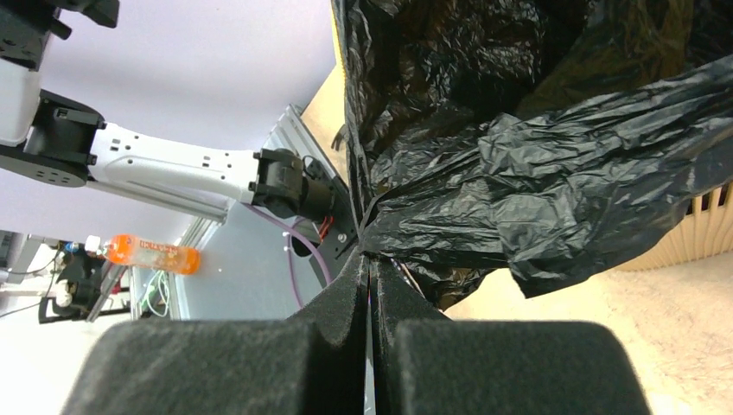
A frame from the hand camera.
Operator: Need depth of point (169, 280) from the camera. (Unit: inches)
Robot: I'd estimate 38.5 inches.
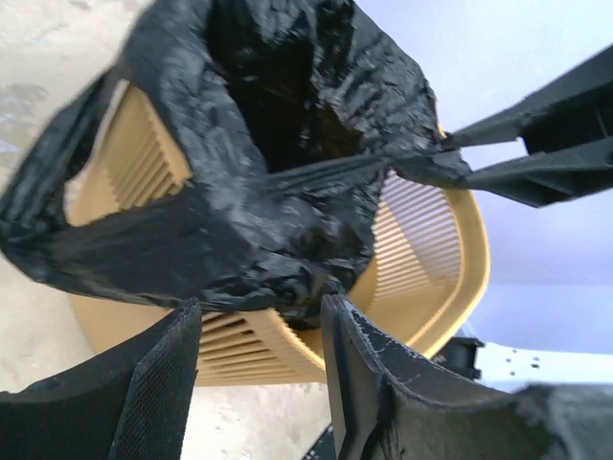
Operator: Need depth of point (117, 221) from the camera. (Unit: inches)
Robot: I'd estimate 7.2 inches.
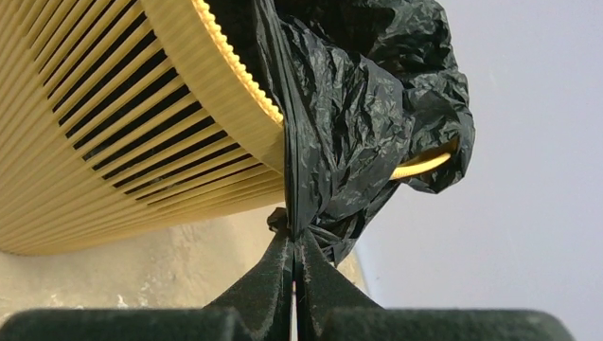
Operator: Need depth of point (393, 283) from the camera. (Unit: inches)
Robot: I'd estimate 28.0 inches.
